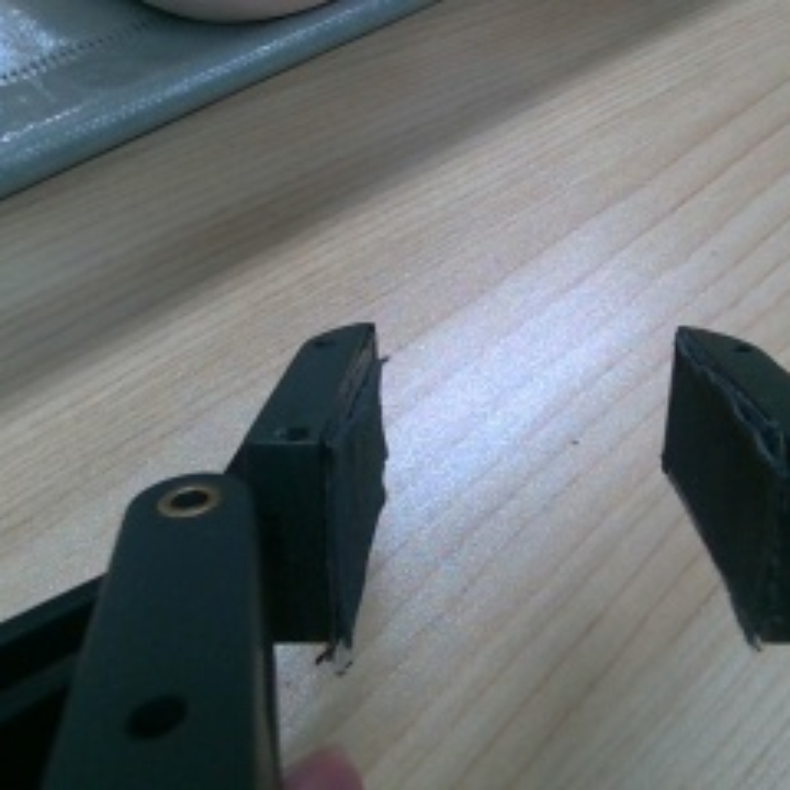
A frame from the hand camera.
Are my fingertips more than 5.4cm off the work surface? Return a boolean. false
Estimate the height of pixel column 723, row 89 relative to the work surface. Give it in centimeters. ~0.0cm
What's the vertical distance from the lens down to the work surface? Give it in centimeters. ~12.9cm
